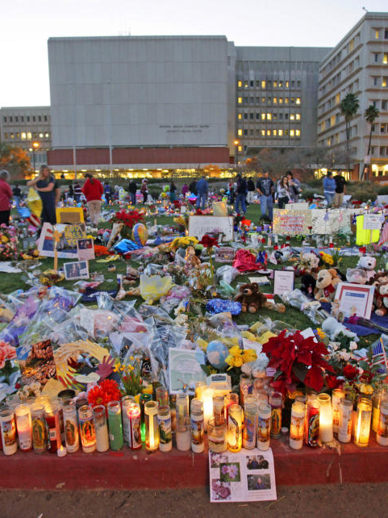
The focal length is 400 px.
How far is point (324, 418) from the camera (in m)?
2.570
